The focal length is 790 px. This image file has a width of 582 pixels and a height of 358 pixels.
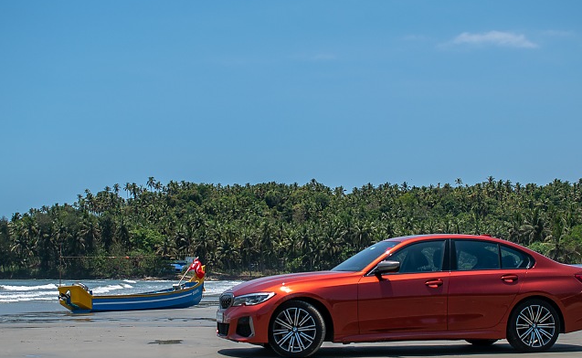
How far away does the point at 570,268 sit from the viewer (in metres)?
10.4

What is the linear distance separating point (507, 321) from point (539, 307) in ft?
1.56

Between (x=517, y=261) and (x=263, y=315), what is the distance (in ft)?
11.3

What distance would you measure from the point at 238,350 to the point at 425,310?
101 inches

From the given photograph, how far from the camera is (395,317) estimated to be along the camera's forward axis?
9.69 m

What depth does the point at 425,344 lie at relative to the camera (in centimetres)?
1112

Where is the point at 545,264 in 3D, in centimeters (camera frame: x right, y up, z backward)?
(336, -113, -1035)

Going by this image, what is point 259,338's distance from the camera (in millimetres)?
9561

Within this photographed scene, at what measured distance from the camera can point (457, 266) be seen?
10.1 metres

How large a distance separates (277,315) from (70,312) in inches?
713

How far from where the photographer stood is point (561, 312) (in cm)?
1014

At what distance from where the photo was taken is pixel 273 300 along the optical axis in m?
9.56

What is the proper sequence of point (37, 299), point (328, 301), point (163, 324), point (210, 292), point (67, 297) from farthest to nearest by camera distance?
point (210, 292), point (37, 299), point (67, 297), point (163, 324), point (328, 301)

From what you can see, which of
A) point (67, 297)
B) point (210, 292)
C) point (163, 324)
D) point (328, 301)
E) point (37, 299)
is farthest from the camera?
point (210, 292)

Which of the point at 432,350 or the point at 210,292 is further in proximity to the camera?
the point at 210,292

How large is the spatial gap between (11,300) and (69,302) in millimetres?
18016

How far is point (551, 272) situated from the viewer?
10265mm

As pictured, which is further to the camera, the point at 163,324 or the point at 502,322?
the point at 163,324

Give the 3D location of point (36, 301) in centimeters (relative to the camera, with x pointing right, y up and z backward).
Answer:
(-1247, -601, -3876)

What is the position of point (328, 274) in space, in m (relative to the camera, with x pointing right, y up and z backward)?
(0.47, -1.20, -9.91)

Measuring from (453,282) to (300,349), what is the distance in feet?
6.96

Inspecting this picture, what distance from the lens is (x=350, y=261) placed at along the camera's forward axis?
34.6ft

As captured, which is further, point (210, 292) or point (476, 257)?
point (210, 292)
